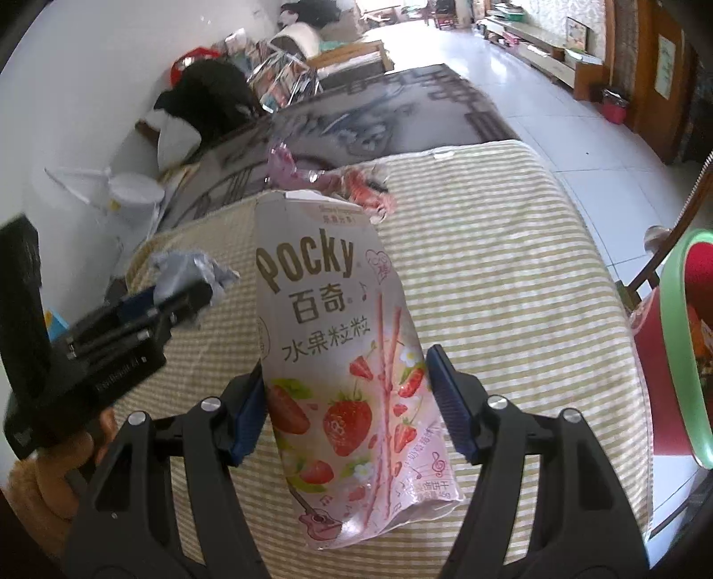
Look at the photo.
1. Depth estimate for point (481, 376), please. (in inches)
7.3 inches
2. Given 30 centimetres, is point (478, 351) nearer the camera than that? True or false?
true
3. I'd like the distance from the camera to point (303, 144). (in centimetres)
43.3 centimetres
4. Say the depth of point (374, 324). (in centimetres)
10.6 centimetres
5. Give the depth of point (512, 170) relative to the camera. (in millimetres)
265 millimetres
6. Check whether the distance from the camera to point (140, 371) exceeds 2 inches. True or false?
true
